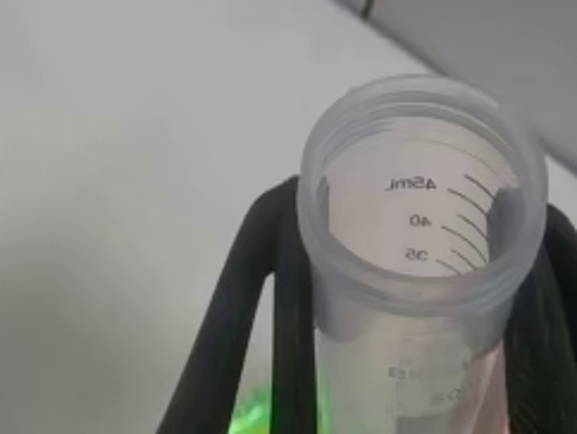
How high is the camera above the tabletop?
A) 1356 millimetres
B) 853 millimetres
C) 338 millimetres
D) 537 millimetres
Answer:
C
